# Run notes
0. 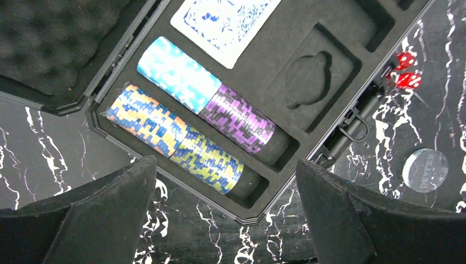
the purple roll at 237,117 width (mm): 38
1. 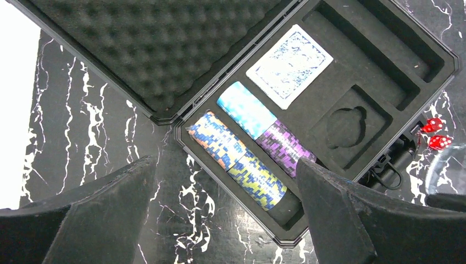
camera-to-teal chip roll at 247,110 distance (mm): 285
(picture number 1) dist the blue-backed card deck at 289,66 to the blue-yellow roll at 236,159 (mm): 133
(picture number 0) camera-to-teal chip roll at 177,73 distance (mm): 209
